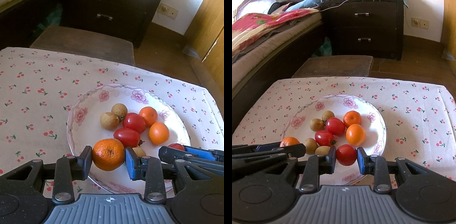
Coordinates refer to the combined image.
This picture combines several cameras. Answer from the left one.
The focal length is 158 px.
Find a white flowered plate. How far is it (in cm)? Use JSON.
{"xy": [77, 123], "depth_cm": 20.6}
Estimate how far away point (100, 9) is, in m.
0.76
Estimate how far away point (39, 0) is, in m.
0.47
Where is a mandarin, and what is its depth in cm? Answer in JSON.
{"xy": [108, 154], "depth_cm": 14.0}
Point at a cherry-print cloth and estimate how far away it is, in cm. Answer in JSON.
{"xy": [12, 106], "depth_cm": 21.6}
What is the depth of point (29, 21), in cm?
45.8
